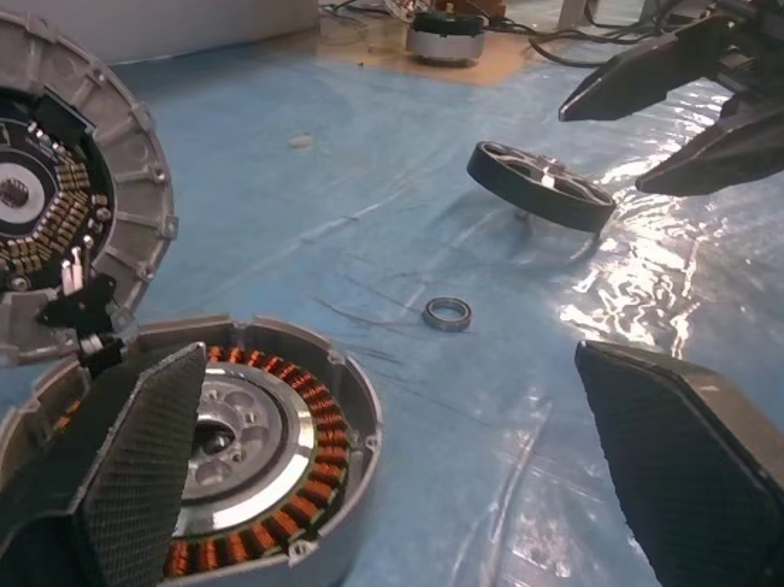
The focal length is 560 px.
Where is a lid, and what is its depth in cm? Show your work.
Pixel: (21, 160)
Endpoints: (27, 16), (27, 362)
Size in the image = 362 - 16 = 346 px
True size ~ 8.8 cm
Depth = focal length * true size / size in the image = 560 * 8.8 / 346 = 14.2 cm
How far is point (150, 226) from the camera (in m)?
0.17
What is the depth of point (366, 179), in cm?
37.2
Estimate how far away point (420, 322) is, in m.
0.24
